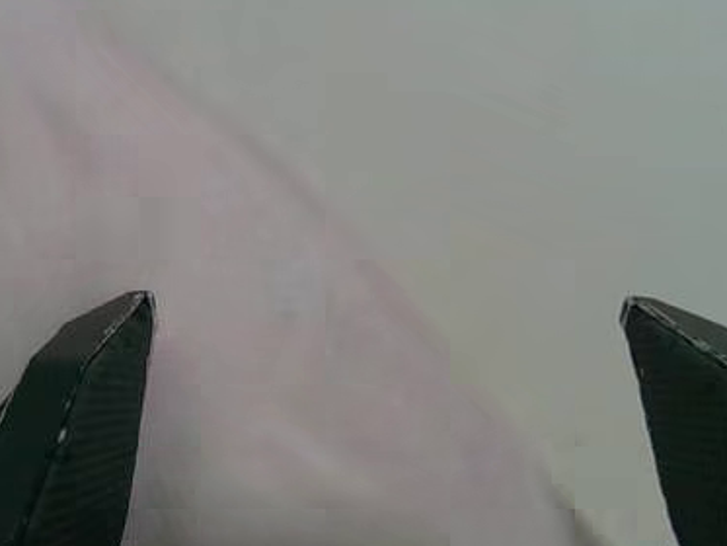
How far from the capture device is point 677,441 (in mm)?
100

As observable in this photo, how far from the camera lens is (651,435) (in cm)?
10.8

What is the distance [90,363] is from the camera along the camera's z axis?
0.083 meters

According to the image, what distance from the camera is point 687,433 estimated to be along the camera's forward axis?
0.096 metres

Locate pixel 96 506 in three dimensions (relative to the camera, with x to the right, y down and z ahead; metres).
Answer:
(-0.028, 0.024, 0.083)

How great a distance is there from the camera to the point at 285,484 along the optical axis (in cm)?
13.0

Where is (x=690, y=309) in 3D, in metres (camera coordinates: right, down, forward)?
(0.067, 0.007, 0.167)

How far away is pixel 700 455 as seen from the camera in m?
0.093

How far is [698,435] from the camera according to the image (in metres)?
0.093

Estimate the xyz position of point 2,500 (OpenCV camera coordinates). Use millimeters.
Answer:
(-31, 20, 69)

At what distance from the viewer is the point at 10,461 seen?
7.2 centimetres

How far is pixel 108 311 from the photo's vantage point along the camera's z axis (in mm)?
100
